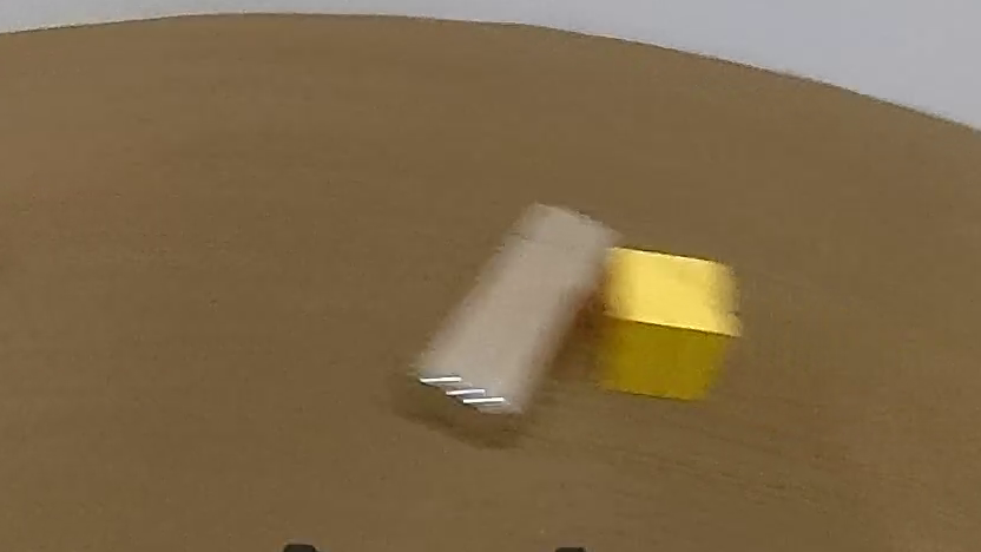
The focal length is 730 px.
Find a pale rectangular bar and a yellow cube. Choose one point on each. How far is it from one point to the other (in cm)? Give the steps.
Pale rectangular bar: at (514, 313), depth ≈ 20.0 cm
Yellow cube: at (662, 324), depth ≈ 18.3 cm
Difference in the image plane ≈ 3.8 cm
Depth difference = 20.0 − 18.3 = 1.7 cm
Distance = √(difference in the image plane² + depth difference²) = √(3.8² + 1.7²) = 4.2 cm
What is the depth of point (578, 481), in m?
0.185
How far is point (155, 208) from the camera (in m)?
0.264
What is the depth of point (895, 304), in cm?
22.2
